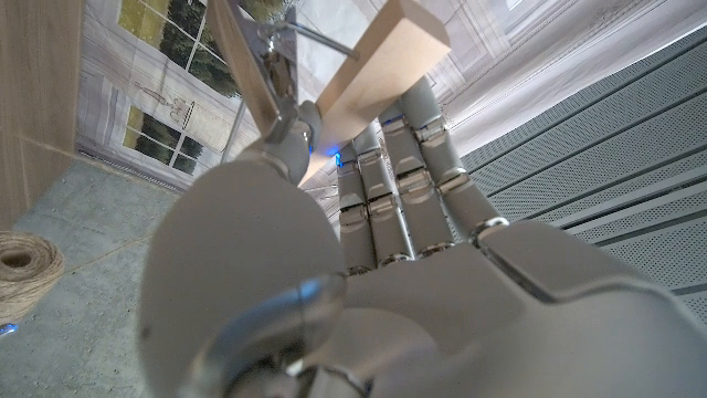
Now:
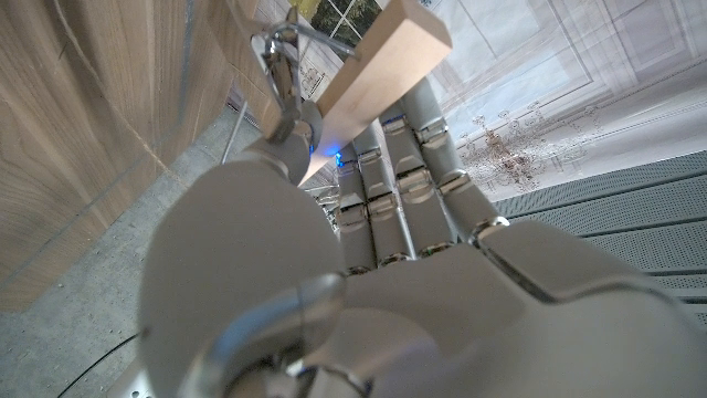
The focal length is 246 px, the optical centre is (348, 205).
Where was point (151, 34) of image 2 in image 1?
out of view
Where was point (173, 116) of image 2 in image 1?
out of view
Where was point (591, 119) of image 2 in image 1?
[443, 114]
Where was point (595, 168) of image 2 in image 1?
[458, 152]
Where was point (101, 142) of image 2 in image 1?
out of view
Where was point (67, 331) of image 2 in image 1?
out of view
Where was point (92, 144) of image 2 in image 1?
out of view
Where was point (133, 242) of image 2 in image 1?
out of view
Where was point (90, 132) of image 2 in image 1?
out of view
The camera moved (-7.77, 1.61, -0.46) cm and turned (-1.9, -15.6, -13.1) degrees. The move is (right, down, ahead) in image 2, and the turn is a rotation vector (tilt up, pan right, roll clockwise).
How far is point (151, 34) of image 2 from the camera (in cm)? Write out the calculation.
In image 1: out of view, so can't triangulate
Depth ≈ 35.2 cm
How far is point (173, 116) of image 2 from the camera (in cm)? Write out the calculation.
In image 1: out of view, so can't triangulate
Depth ≈ 59.5 cm
